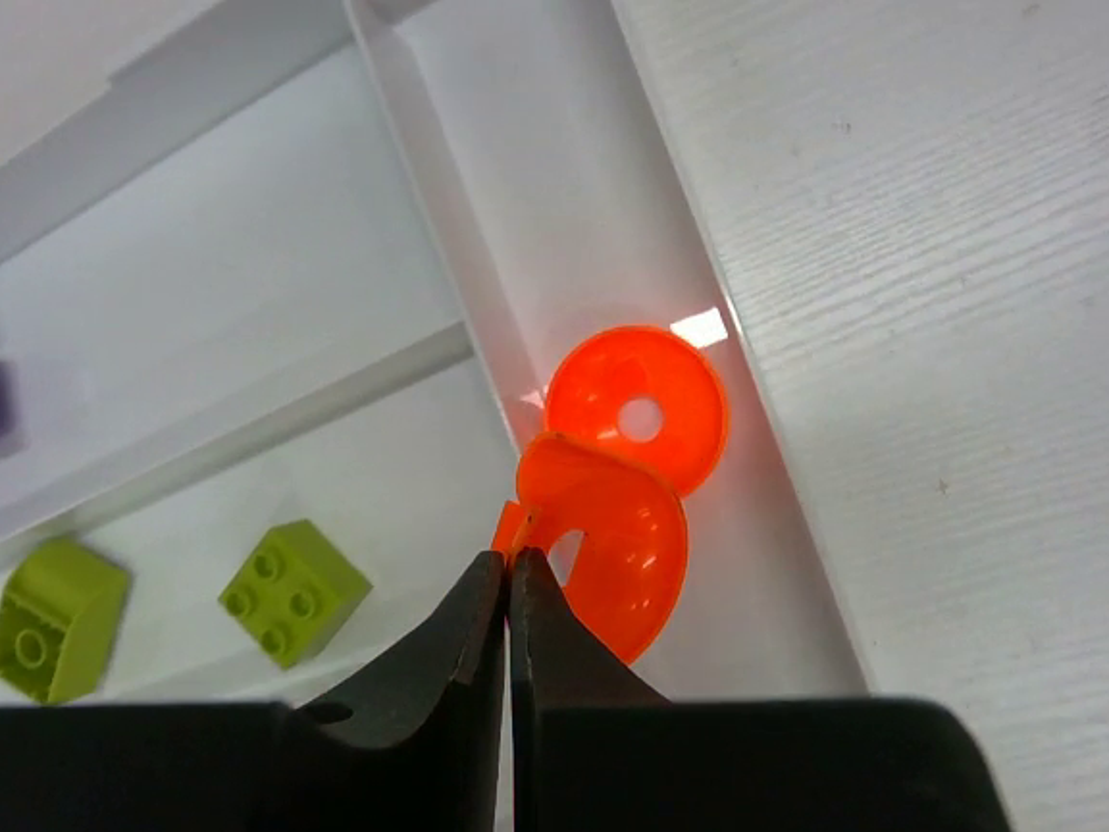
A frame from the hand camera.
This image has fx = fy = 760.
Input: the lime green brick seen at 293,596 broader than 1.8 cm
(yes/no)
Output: Yes.
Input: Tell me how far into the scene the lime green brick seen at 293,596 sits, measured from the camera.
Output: 22.3 cm.
